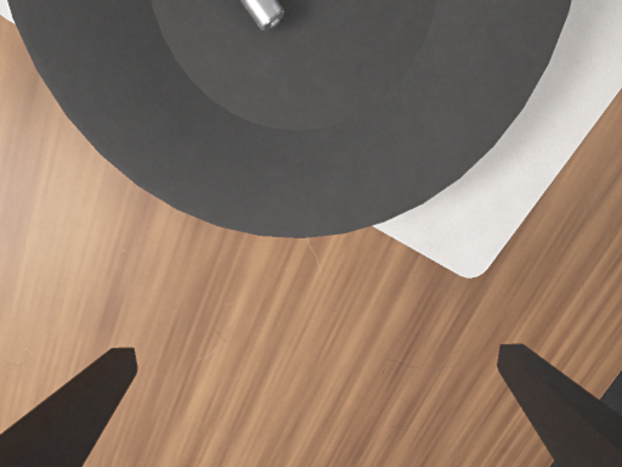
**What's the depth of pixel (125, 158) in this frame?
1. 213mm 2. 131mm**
2

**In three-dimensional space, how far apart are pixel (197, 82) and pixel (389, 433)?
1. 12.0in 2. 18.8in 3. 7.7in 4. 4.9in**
3

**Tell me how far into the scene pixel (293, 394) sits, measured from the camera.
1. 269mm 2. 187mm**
2

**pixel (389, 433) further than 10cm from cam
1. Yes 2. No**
1

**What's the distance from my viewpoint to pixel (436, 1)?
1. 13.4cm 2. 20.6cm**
1

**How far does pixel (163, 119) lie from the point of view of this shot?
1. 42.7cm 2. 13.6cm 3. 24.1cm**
2

